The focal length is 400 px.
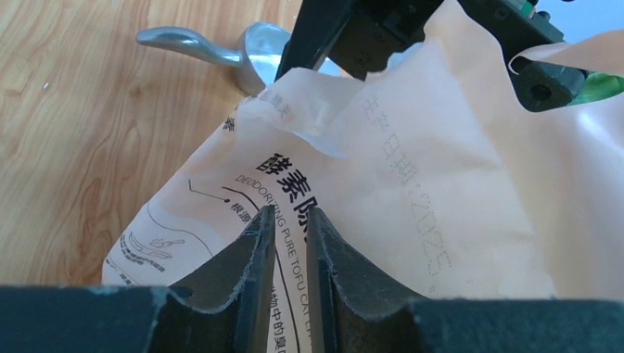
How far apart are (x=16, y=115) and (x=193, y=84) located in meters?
0.142

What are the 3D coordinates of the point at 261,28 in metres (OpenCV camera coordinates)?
(-0.049, -0.142, 0.377)

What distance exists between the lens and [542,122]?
11.6 cm

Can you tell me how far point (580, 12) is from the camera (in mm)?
635

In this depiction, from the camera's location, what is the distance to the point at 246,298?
0.069 meters

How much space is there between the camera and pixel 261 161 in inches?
5.98

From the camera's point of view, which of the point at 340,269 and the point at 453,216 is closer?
the point at 340,269

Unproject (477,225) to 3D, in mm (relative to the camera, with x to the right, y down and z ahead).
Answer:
(48, 14, 120)

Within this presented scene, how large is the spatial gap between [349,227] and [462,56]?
6.6cm

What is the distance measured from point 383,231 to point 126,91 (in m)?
0.262

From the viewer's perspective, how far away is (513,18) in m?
0.149

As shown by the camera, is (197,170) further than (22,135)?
No

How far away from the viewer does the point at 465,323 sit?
33 millimetres

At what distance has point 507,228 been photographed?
0.382ft

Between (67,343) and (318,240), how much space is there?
8.3cm

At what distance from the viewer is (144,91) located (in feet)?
1.053

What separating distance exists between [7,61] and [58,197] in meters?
0.100

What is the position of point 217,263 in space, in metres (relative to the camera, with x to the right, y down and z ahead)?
(-0.022, 0.020, 0.090)

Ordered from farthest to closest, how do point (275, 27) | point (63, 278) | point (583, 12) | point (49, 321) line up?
1. point (583, 12)
2. point (275, 27)
3. point (63, 278)
4. point (49, 321)

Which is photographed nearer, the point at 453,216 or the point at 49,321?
the point at 49,321

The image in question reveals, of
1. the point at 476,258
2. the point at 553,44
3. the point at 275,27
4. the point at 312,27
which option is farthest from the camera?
the point at 275,27

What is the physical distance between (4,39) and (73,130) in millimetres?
76

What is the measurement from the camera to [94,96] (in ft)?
0.957
